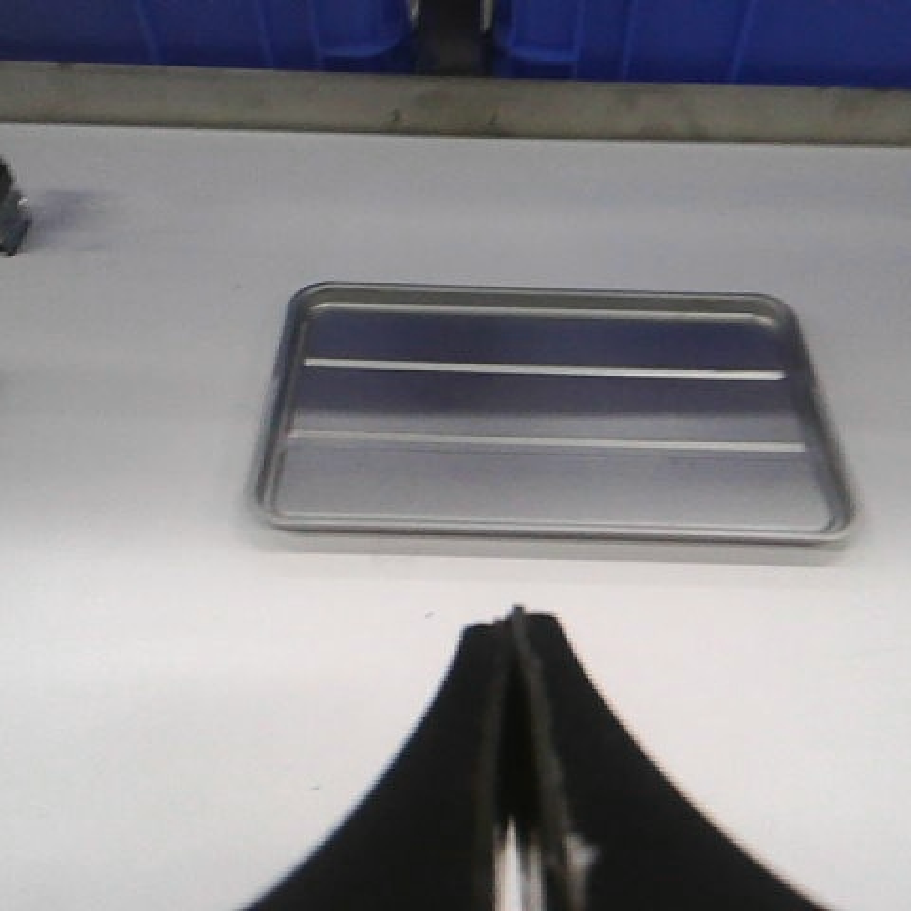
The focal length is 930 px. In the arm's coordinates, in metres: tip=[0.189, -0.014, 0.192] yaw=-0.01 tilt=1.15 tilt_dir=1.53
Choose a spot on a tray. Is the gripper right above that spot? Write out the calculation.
Tray: pixel (625, 416)
Spot straight below the gripper: below the picture
Gap right in the picture ≈ 0.060 m
Gap up in the picture ≈ 0.231 m
Picture right, in the arm's axes = (cos(yaw), sin(yaw)) = (cos(-0.01), sin(-0.01)) = (1.000, -0.010)
Picture up, in the arm's axes = (-sin(yaw), cos(yaw)) = (0.010, 1.000)
Move = gap right · picture right + gap up · picture up = 0.060 · (1.000, -0.010) + 0.231 · (0.010, 1.000) = (0.062, 0.230) m
Target = tip + move = (0.189, -0.014) + (0.062, 0.230) = (0.251, 0.216) m
Distance to move = √(0.062² + 0.230²) = 0.238 m
Lined up (within 0.02 m)? 0.238 ≥ 0.02, so no
